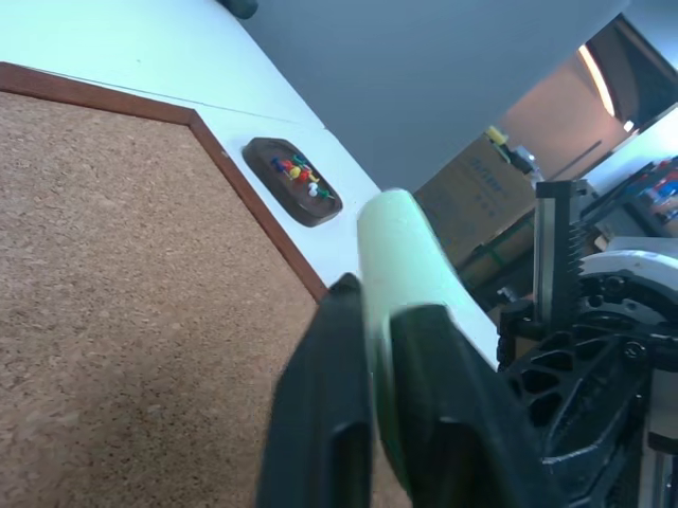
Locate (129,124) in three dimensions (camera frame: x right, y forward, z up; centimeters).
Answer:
(-11.7, 23.0, 7.4)

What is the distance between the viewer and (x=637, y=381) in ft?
0.345

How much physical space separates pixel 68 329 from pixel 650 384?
0.559 feet

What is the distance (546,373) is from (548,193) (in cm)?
5.4

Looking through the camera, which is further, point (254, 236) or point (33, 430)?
point (254, 236)

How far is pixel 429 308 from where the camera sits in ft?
0.258

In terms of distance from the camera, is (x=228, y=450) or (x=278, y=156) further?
(x=278, y=156)

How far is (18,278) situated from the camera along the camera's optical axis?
131mm

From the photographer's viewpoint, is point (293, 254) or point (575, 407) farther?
point (293, 254)

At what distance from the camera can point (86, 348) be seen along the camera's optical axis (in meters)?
0.133

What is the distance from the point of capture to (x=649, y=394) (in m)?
0.107

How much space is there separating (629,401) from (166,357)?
14.4 cm

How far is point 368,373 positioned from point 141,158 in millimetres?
200

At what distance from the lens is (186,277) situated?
0.187 m

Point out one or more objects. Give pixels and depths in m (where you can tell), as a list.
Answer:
- pushpins (297,170): 0.369 m
- green note (399,249)

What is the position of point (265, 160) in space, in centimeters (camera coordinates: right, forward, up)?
(-6.0, 33.9, 7.8)

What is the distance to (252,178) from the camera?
1.086ft

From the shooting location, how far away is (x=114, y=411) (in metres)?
0.128
